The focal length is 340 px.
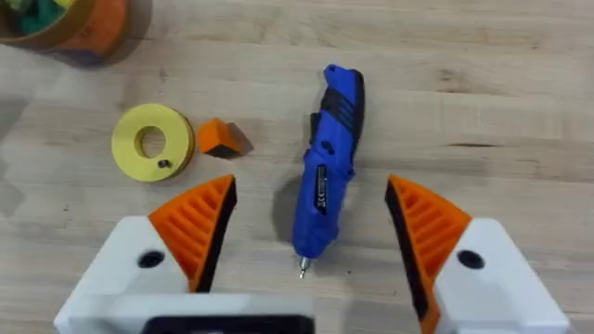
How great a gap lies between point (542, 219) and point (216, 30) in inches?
16.85

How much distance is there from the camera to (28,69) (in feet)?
1.348

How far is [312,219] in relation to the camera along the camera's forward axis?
13.50 inches

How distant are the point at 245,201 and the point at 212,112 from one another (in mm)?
111

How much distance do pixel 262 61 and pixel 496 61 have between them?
267 mm

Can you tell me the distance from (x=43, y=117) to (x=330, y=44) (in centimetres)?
35.4

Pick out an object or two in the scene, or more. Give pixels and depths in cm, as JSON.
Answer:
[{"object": "yellow disc", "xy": [151, 140], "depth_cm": 39.7}, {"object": "brown-orange bucket", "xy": [88, 27], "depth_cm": 34.1}, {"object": "blue screwdriver", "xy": [327, 172], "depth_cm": 34.6}]

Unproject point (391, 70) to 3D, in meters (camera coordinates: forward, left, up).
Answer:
(0.390, -0.104, 0.105)

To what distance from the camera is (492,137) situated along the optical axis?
1.249 feet

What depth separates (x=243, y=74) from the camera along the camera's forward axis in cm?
39.8

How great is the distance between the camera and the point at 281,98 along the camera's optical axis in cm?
39.5

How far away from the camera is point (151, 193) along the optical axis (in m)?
0.396

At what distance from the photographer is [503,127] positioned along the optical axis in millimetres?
381

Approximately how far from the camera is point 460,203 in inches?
14.94

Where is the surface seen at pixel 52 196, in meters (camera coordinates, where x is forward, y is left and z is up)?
(0.402, 0.294, -0.040)

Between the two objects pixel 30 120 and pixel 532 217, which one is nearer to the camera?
pixel 532 217
